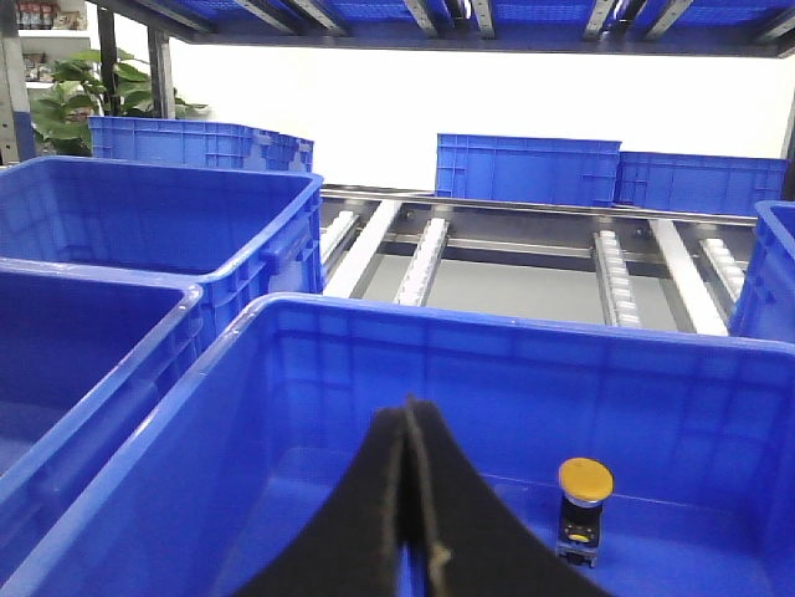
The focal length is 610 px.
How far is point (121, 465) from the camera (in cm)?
34.2
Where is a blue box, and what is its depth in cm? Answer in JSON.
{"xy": [655, 180], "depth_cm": 169.3}
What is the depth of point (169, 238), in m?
0.89
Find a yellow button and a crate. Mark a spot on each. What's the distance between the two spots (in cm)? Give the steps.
Yellow button: pixel (586, 479), depth ≈ 44.2 cm
Crate: pixel (498, 168), depth ≈ 145.8 cm
Offset in the image plane ≈ 43.0 cm
Depth offset = 145.8 − 44.2 = 101.6 cm
Distance = √(offset in the image plane² + depth offset²) = √(43.0² + 101.6²) = 110.3 cm
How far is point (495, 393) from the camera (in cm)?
50.2
